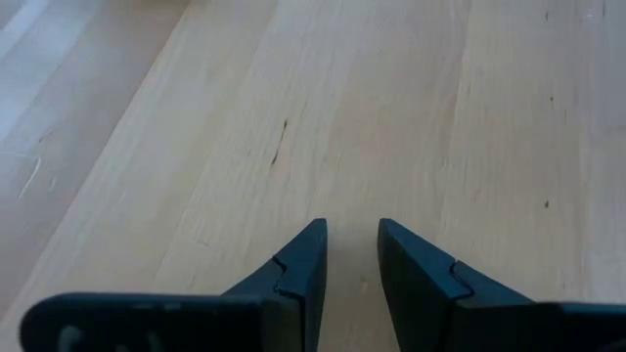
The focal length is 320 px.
Is the spot at (225,110) farther from the camera than the spot at (185,232), or is it the other way around?
Answer: The spot at (225,110).
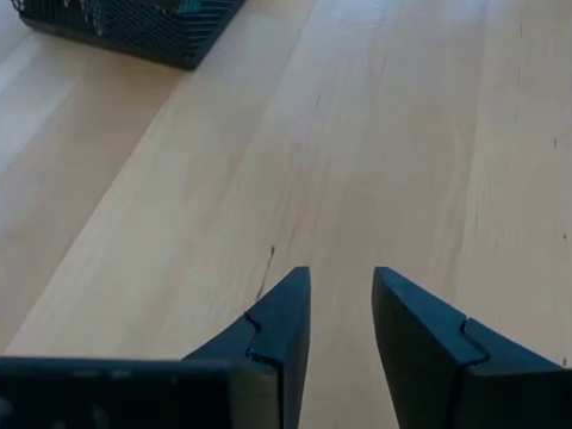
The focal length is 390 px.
Is the spot at (274,54) farther from the camera than the spot at (418,142), or is it the other way around?
Answer: The spot at (274,54).
